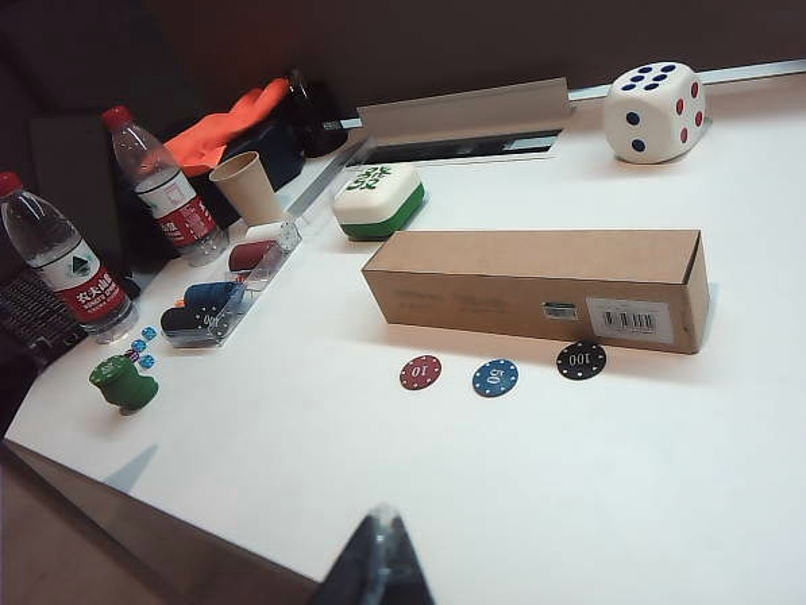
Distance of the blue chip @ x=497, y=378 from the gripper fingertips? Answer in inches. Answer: 16.1 inches
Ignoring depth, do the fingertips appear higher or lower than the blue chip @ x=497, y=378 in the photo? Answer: lower
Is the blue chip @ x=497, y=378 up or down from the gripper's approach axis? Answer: down
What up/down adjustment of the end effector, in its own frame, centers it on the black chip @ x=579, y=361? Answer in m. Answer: down by 0.226 meters
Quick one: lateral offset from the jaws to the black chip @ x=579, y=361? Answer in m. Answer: right by 0.112 meters
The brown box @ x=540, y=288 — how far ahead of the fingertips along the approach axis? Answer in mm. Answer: 347 millimeters
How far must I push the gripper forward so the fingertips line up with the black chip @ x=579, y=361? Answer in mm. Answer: 318 millimeters
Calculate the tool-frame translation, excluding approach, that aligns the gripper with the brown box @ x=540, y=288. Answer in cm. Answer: right by 8.1 centimeters / down by 17.7 centimeters
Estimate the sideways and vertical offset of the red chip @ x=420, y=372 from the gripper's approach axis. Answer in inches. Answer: left by 0.6 inches / down by 10.6 inches
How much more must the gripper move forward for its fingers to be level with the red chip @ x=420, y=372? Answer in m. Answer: 0.354 meters
